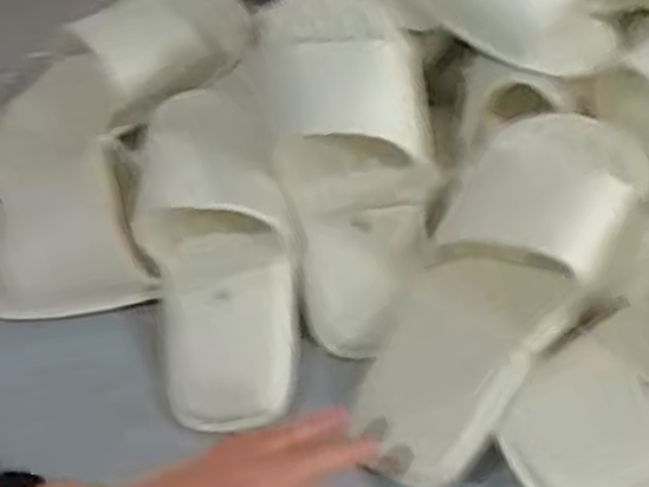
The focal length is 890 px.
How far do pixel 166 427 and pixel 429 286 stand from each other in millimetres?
196

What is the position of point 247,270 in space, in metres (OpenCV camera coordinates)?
(-0.051, 0.018, 0.593)

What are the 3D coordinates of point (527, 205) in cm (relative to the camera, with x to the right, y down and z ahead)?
(13.0, -2.5, 57.1)

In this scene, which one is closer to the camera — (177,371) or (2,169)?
(177,371)

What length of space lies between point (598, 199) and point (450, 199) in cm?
9.7

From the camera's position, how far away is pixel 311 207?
624 mm

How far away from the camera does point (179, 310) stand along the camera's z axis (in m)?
0.596

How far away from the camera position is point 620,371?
0.553 metres

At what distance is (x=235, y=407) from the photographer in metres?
0.558

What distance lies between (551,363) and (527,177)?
0.396ft

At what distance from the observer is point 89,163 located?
619 millimetres

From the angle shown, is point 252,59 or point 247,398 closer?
point 247,398

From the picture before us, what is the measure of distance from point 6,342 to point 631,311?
420 mm

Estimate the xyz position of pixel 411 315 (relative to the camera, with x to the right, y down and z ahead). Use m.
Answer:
(0.057, 0.047, 0.586)

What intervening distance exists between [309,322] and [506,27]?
0.282 m

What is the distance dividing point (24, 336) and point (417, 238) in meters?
0.278

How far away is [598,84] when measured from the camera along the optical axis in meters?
0.641

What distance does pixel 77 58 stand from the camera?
68.0 centimetres

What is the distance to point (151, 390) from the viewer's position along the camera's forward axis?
58.6 centimetres

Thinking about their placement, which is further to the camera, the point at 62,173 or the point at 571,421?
the point at 62,173

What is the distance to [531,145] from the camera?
601 mm
